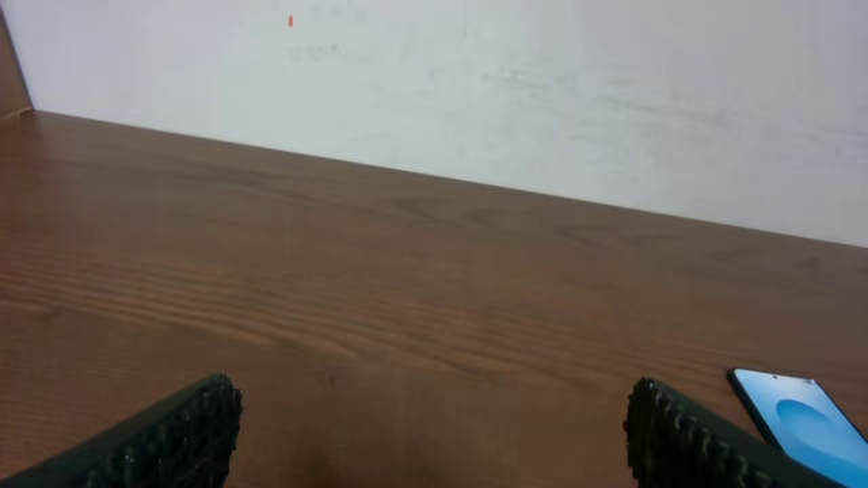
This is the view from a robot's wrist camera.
Input: What planar move lines the claw up with the phone located at <803, 424>, no forward motion, in cm?
Output: 26.7 centimetres right and 18.5 centimetres down.
Input: Given the gripper's current pointing direction, how far ahead of the fingertips is the phone located at <803, 424>, in cm?
Output: About 15.8 centimetres.
